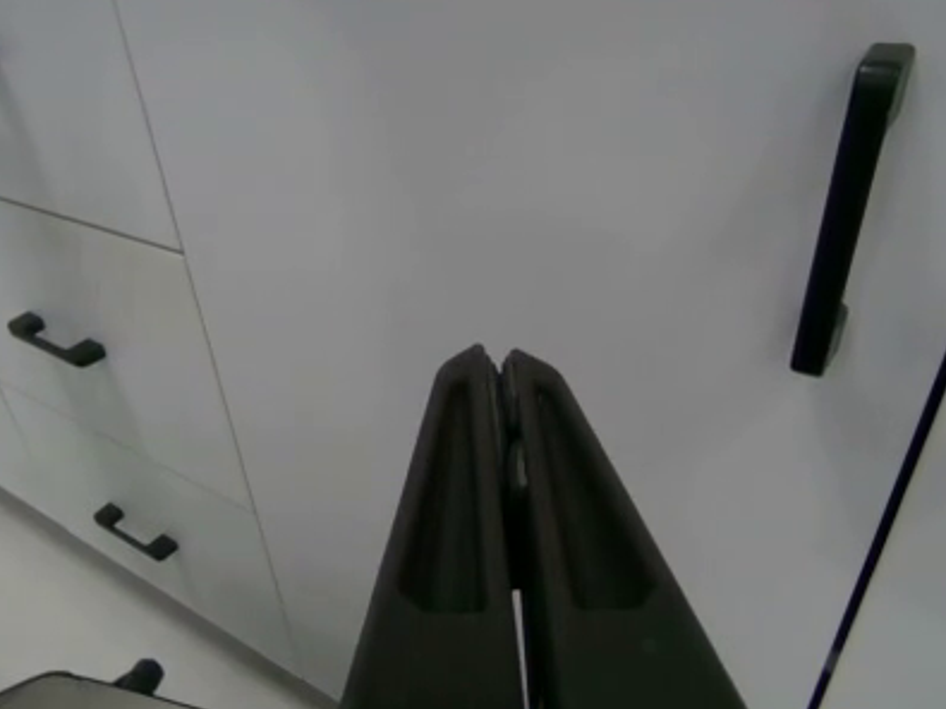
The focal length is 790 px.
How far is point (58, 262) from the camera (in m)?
0.570
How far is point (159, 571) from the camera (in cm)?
80.2
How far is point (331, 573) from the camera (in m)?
0.581
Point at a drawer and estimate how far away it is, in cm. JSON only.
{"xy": [104, 286], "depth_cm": 54.7}
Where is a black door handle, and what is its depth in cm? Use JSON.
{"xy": [882, 75], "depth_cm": 20.1}
